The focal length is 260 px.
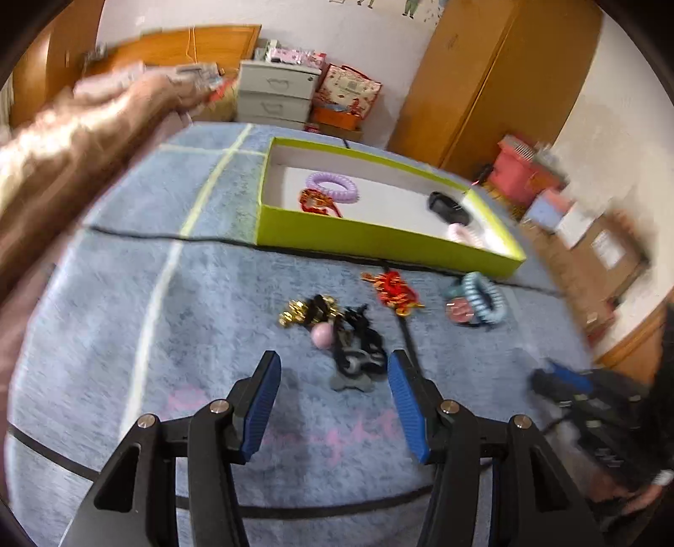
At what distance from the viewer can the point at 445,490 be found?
4.4 centimetres

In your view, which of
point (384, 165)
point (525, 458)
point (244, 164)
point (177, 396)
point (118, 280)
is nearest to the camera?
point (525, 458)

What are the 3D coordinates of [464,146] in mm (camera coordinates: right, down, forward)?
(567, -622, 896)

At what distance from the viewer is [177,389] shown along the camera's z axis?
0.102 meters

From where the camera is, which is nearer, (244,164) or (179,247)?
(179,247)

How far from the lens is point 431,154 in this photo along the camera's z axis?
1044 millimetres

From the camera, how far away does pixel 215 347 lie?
12.3 centimetres

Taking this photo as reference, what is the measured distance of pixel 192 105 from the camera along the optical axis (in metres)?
0.681

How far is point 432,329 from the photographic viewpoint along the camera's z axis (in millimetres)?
170

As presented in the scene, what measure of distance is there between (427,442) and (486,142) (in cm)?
123.8

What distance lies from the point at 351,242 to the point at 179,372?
13.8 cm

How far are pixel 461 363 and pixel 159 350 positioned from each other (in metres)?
0.185

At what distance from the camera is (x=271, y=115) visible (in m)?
1.062

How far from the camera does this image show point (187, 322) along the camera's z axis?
12.5cm

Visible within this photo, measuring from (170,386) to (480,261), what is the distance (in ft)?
0.840

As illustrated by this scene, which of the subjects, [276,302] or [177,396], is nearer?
[177,396]

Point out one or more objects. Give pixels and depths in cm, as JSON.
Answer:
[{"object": "red knotted ornament", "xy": [394, 292], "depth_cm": 17.2}, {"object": "pink bead", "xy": [323, 335], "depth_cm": 13.4}]

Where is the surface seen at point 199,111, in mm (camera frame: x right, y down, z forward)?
(-507, -675, 711)
